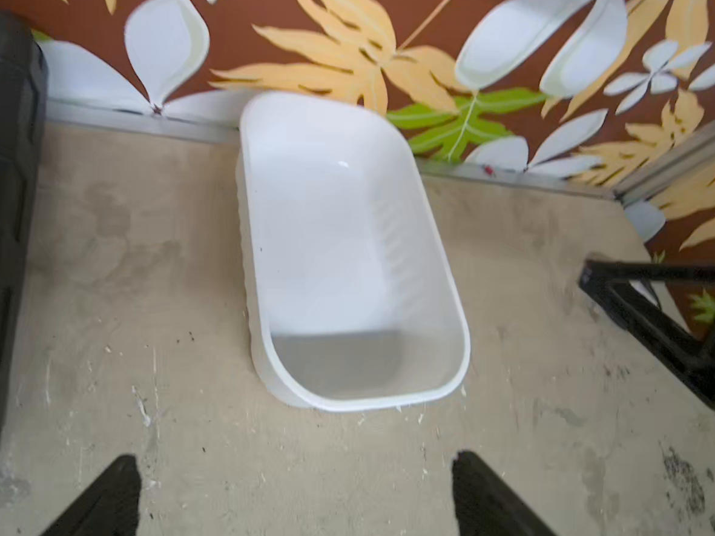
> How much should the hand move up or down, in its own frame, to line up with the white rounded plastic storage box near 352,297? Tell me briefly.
It's 114 millimetres down.
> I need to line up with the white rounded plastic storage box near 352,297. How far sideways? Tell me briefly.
About 46 millimetres to the right.
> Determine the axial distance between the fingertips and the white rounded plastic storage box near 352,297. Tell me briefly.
243 millimetres along the approach axis.
